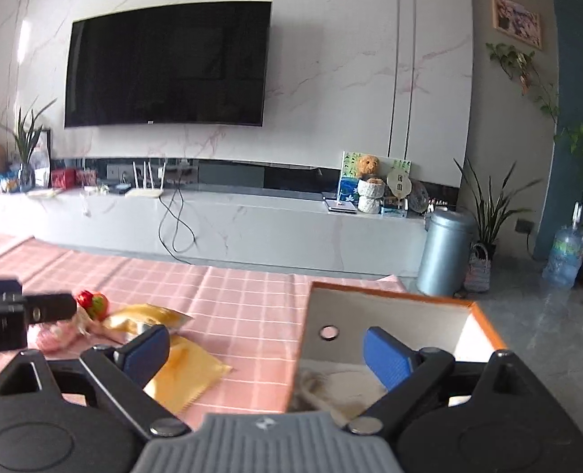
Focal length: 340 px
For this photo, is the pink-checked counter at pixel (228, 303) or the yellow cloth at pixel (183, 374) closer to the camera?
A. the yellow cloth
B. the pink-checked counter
A.
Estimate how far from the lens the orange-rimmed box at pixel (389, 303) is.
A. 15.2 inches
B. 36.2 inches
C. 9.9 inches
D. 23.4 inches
A.
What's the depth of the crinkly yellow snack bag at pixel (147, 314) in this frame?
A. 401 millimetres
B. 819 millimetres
A.
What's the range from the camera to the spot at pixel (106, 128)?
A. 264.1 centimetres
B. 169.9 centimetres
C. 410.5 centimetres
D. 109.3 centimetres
B.
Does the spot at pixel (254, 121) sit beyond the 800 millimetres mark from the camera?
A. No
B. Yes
B.
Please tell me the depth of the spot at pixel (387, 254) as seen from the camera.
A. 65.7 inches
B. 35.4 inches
A.
